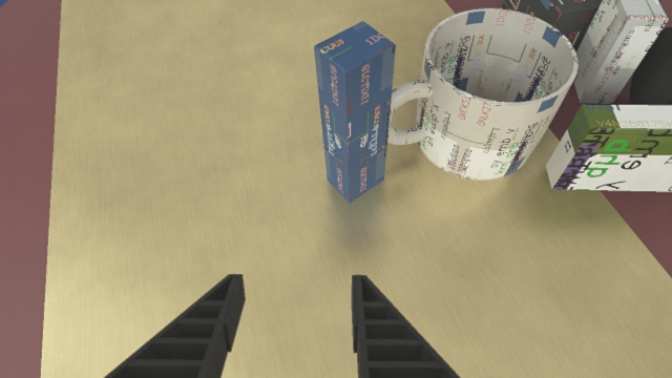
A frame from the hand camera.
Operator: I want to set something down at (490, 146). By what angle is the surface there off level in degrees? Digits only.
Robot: 89
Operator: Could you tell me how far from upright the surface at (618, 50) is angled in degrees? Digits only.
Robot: 0
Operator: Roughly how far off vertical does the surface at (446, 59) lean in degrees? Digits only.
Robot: 1
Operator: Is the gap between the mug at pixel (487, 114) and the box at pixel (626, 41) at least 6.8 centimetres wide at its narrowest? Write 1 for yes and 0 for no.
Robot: 0
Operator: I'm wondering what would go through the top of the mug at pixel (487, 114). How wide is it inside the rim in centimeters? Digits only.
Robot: 7.9
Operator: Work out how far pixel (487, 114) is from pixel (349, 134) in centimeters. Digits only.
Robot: 7.6
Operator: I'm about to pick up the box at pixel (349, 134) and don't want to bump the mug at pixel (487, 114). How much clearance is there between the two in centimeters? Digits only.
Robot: 0.4
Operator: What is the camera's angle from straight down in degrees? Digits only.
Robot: 34
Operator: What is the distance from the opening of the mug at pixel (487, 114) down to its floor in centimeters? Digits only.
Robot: 6.8
